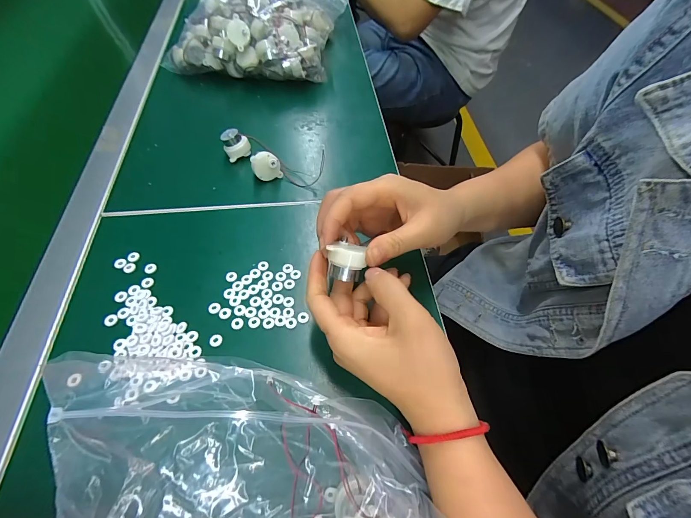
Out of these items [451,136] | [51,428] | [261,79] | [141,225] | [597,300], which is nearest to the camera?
[51,428]

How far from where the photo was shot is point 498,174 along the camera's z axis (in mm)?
340

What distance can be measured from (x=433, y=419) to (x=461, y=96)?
35.71 inches

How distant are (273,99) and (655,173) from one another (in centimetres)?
46.3

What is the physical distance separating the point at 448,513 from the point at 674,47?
0.294 m

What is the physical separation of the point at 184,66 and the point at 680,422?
669 mm

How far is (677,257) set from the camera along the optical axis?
17.4 cm

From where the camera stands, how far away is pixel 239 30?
1.473 ft

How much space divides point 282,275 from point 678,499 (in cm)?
30.4

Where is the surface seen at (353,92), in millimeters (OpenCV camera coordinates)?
(13, -264, 507)

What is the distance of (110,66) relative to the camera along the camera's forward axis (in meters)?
1.332

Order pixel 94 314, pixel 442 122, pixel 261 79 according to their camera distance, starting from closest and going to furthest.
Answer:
pixel 94 314 < pixel 261 79 < pixel 442 122

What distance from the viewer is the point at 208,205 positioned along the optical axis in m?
0.367

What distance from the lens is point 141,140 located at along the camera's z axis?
1.365ft

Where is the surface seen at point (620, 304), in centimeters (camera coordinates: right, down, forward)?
(17.1, 2.8, 19.9)

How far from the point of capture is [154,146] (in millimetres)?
416

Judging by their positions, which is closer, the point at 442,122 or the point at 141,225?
the point at 141,225

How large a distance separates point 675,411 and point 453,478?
0.457 ft

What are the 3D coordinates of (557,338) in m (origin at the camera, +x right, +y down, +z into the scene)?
(0.176, 0.066, 0.265)

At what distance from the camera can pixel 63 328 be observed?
284 millimetres

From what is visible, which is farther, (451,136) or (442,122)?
(451,136)

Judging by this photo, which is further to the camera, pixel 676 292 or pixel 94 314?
pixel 94 314

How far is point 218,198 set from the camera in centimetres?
37.3
